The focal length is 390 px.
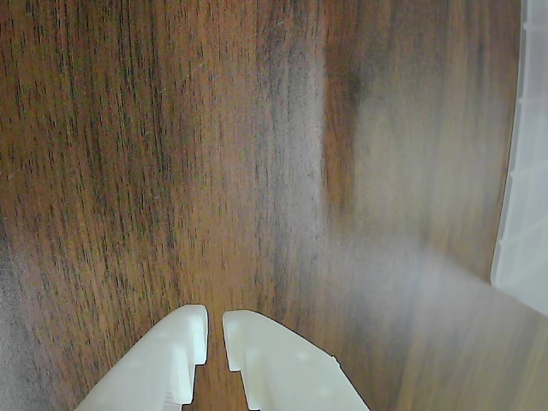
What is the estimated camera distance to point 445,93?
153 mm

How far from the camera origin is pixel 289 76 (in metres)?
0.108

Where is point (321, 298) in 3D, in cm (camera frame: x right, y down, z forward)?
(2.1, 4.0, 14.6)

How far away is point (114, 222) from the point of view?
94mm

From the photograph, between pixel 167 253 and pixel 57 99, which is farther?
pixel 167 253

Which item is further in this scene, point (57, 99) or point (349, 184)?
point (349, 184)

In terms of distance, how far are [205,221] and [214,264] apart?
15 millimetres

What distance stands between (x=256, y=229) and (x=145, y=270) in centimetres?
3.6

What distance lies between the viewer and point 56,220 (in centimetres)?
8.5

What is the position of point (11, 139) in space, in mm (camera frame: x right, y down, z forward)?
(-57, -12, 72)

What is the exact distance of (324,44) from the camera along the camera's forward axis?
0.110m

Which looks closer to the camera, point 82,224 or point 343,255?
point 82,224

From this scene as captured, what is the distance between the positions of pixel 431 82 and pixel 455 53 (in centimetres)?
2.4

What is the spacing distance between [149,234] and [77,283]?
0.081 ft

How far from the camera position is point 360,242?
0.485 feet

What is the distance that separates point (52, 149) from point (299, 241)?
85 mm

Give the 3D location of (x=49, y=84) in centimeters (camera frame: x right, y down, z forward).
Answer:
(-4.8, -2.4, 7.4)

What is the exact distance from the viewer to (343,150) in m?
0.130

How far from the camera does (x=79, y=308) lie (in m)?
0.095

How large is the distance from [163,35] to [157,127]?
2.3 centimetres

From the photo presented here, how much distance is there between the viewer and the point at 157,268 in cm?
10.6
